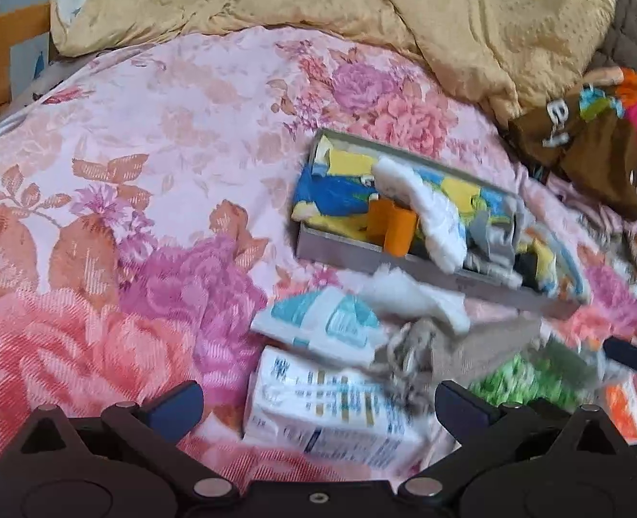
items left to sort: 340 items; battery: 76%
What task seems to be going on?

The gripper seems to be sorting small items between a pile on the bed and a shallow tray.

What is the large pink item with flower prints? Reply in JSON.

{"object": "floral bed sheet"}

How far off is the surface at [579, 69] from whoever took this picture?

551mm.

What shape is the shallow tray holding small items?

rectangular, with low sides

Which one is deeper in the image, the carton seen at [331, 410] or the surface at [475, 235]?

The surface at [475, 235].

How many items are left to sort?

There are 340 items left to sort.

